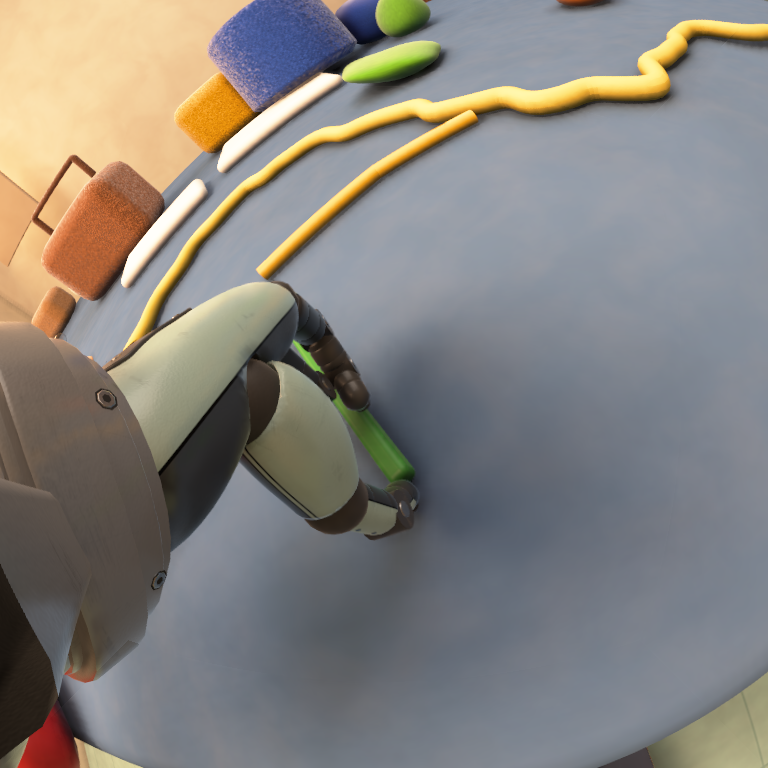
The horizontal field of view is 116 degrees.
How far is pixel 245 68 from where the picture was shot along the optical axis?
0.704 meters

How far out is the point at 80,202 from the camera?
0.726 metres

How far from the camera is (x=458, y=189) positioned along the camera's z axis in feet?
0.869

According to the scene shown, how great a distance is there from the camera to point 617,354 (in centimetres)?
15.2

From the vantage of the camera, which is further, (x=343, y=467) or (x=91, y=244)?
(x=91, y=244)

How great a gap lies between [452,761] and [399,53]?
0.751 meters

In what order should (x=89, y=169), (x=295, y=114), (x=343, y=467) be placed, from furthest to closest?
(x=89, y=169), (x=295, y=114), (x=343, y=467)

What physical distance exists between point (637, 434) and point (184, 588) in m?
0.298

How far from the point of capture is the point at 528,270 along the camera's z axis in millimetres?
198

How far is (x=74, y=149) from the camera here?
179.4cm

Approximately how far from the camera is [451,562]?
0.151 m

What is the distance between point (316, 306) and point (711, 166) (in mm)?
312

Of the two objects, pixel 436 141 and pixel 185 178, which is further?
pixel 185 178

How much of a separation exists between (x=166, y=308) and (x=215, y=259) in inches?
4.43

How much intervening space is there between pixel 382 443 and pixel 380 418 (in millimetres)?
26

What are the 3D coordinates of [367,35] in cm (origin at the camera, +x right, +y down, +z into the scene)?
(-5.1, -107.1, 81.6)

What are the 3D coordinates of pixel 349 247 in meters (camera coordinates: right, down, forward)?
(-0.029, -0.113, 0.299)

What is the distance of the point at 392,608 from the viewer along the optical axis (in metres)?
0.153

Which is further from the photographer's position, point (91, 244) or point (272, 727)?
point (91, 244)

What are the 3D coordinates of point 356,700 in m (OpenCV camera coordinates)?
(-0.013, 0.151, 0.136)

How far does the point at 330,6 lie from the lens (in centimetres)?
170.3

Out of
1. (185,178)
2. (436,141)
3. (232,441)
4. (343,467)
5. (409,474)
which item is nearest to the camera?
(232,441)

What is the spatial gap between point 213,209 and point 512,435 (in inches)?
27.56
